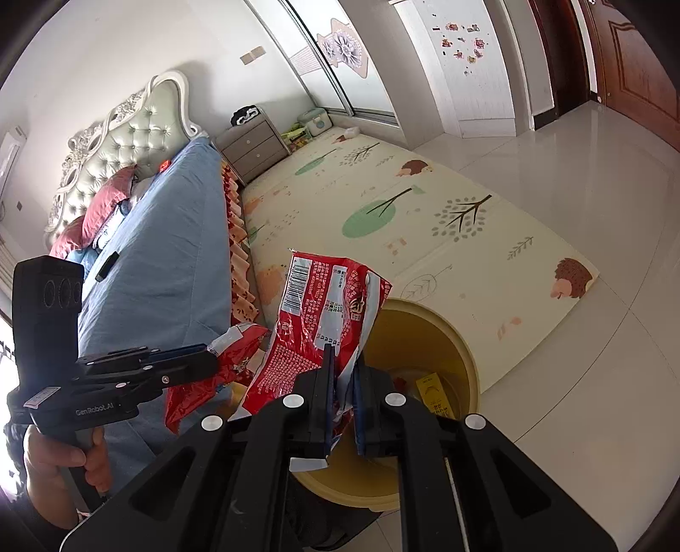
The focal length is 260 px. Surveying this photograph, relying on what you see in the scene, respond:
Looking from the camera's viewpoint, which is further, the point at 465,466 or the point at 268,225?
the point at 268,225

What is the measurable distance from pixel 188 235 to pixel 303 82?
1813 mm

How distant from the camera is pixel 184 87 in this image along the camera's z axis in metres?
1.264

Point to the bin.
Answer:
[451,353]

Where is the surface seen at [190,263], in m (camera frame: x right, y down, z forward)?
(-0.355, -0.053, 0.555)

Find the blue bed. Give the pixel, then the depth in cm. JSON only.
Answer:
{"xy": [169, 255], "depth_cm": 49.7}

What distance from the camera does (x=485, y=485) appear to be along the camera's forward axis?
41 mm

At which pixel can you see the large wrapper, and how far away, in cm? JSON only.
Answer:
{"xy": [322, 314], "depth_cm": 14.0}

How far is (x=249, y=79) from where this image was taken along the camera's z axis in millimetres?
1502

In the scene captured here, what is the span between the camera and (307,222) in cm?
106.8

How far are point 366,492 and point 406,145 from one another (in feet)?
4.203

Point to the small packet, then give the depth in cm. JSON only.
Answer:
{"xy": [220, 361], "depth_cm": 15.9}

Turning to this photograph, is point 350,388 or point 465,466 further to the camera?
point 350,388

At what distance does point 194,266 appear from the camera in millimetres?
567

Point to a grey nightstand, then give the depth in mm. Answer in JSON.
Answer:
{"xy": [254, 147], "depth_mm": 1597}

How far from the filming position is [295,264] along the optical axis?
0.154 m

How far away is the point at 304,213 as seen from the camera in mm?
1123

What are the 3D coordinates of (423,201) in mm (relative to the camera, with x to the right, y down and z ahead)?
(296, -295, 844)

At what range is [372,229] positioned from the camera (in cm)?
87.0

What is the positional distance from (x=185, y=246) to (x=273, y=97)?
5.986 feet

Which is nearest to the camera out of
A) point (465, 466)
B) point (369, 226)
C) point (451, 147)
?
point (465, 466)

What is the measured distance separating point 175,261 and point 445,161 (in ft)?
3.384
